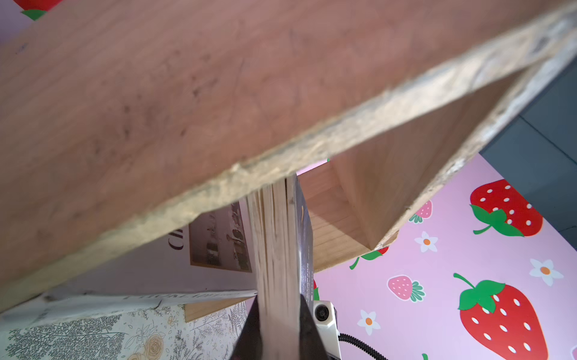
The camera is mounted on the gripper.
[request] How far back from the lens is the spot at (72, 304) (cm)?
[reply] 8.5
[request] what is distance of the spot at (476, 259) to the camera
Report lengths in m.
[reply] 0.596
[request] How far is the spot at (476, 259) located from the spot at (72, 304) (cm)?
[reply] 85.6
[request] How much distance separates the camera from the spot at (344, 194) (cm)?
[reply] 42.7
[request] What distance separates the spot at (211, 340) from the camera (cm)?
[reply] 49.0
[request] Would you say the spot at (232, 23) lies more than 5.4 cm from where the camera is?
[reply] Yep
